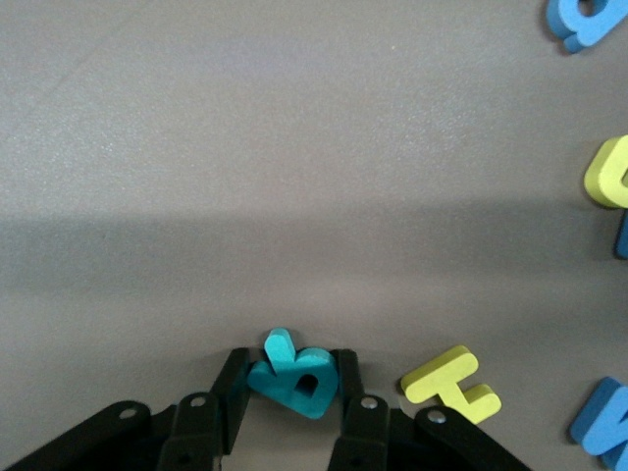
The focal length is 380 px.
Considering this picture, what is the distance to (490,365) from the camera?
6.23 inches

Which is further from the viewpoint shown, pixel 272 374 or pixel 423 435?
pixel 272 374

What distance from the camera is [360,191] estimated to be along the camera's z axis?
148 mm

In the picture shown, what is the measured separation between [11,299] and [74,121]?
0.07m

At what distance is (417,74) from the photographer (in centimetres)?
14.3

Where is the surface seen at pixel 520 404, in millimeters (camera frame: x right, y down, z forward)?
(87, 70, 161)

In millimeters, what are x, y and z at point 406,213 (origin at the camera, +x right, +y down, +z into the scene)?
(35, -10, 149)

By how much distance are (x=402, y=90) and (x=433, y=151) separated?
26 millimetres

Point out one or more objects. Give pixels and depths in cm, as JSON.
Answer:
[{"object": "teal letter", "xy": [293, 377], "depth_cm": 14.6}]

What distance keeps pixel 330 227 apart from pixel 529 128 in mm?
86

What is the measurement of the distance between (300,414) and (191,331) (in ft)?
0.19

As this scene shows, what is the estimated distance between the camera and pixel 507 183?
14.9cm

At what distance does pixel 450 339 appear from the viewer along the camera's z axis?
156 mm

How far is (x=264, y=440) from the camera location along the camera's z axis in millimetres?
160

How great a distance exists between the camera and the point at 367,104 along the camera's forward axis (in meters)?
0.14

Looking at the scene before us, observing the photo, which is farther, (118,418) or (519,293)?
(519,293)

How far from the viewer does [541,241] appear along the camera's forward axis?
152 millimetres

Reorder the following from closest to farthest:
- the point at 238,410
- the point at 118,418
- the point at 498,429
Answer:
the point at 118,418
the point at 238,410
the point at 498,429
